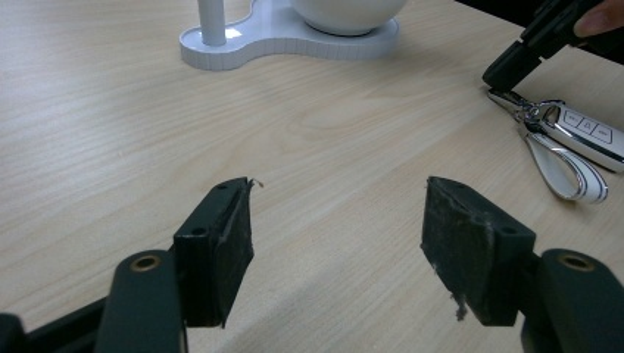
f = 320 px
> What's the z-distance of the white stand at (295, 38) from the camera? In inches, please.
11.7
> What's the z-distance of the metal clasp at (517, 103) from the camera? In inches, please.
10.9
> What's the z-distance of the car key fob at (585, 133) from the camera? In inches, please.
9.6
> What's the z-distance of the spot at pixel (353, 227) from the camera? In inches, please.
6.8
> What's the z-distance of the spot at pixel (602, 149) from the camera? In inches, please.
9.2
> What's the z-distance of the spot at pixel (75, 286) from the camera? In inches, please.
5.2
